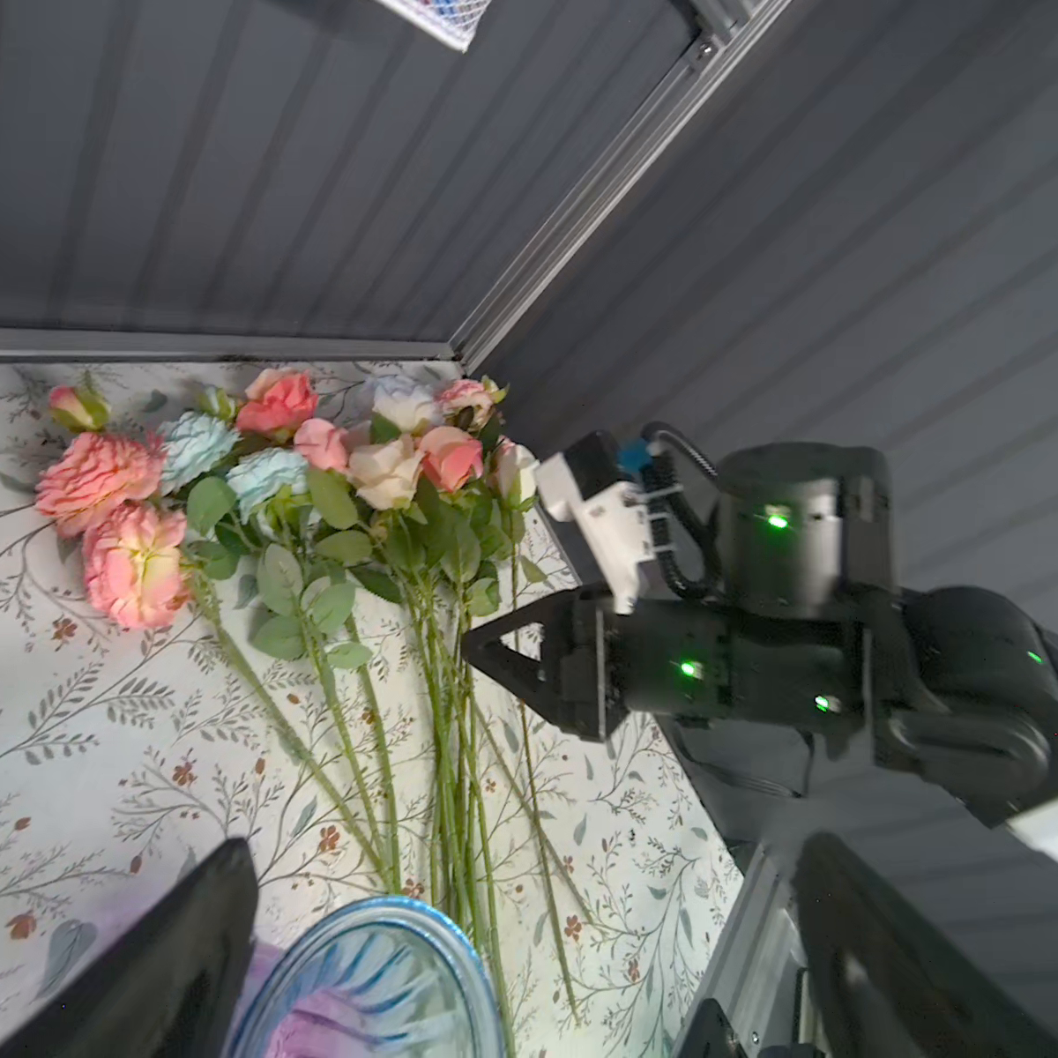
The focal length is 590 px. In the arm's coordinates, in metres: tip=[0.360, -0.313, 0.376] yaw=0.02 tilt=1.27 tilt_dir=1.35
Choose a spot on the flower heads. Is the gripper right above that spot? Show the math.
Flower heads: pixel (275, 477)
Going straight down, the gripper lands at: (85, 1028)
Gap right in the image ≈ -0.014 m (as if seen from straight overhead; perspective puts the point's pixel right of the landing spot)
Gap up in the image ≈ 0.310 m
Image right, in the arm's axes = (cos(yaw), sin(yaw)) = (cos(0.02), sin(0.02)) = (1.000, 0.020)
Image up, in the arm's axes = (-sin(yaw), cos(yaw)) = (-0.020, 1.000)
Move = gap right · image right + gap up · image up = -0.014 · (1.000, 0.020) + 0.310 · (-0.020, 1.000) = (-0.020, 0.310) m
Goal = tip + move = (0.360, -0.313) + (-0.020, 0.310) = (0.340, -0.003) m
Distance to move = √((-0.020)² + 0.310²) = 0.311 m
Lined up (within 0.02 m)? 0.311 ≥ 0.02, so no
